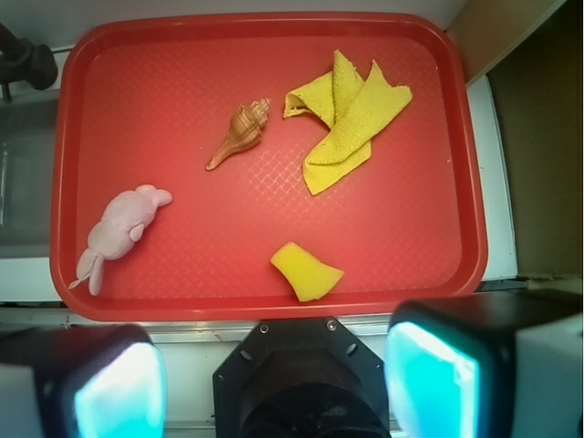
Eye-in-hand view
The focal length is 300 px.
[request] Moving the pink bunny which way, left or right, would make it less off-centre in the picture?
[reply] Right
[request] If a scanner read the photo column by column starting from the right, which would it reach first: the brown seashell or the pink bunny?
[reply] The brown seashell
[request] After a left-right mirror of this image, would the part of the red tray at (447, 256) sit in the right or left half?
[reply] Left
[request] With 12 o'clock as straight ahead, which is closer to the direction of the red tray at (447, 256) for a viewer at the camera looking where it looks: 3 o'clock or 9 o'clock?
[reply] 3 o'clock
